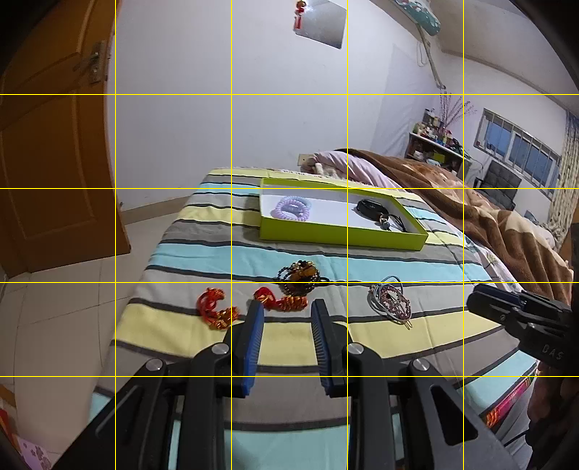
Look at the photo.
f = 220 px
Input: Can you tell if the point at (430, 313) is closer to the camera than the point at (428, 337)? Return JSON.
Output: {"estimate": false}
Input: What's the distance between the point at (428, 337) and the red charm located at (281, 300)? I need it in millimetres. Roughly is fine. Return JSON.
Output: {"estimate_mm": 174}
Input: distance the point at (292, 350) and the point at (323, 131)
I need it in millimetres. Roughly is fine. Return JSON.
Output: {"estimate_mm": 1634}
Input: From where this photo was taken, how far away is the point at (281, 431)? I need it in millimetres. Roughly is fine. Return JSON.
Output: {"estimate_mm": 119}
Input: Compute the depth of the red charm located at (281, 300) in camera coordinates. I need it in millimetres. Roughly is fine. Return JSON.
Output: {"estimate_mm": 214}
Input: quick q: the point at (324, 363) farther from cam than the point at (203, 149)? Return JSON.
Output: {"estimate": false}
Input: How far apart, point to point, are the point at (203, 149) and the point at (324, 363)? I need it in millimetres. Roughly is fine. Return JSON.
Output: {"estimate_mm": 1324}
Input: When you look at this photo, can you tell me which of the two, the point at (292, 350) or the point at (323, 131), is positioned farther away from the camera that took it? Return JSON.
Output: {"estimate": "point at (323, 131)"}
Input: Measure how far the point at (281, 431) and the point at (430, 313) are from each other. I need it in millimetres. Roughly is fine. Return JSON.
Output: {"estimate_mm": 220}
